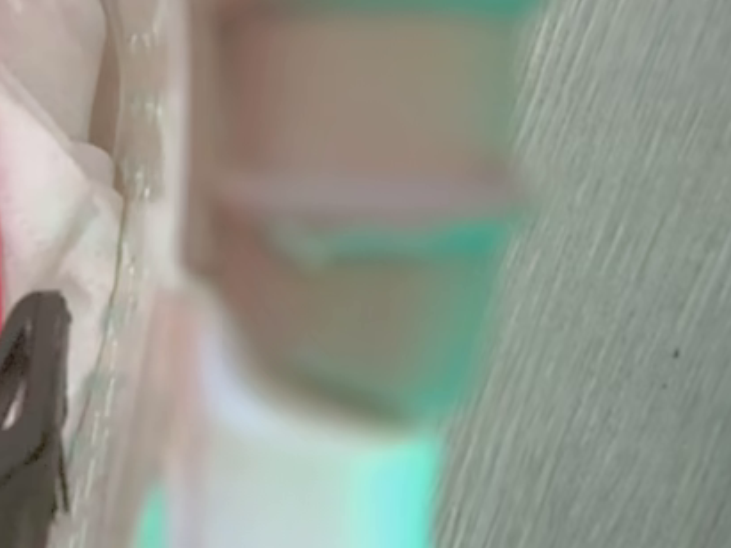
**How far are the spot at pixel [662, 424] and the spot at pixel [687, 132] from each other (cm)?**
6.6 cm

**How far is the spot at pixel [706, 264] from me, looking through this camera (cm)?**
22.2 cm

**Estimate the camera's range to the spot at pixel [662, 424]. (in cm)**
23.1 cm

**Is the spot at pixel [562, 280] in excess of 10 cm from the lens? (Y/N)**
Y

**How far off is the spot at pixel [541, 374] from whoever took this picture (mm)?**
224 mm

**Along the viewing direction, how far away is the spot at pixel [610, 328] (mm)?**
224 mm

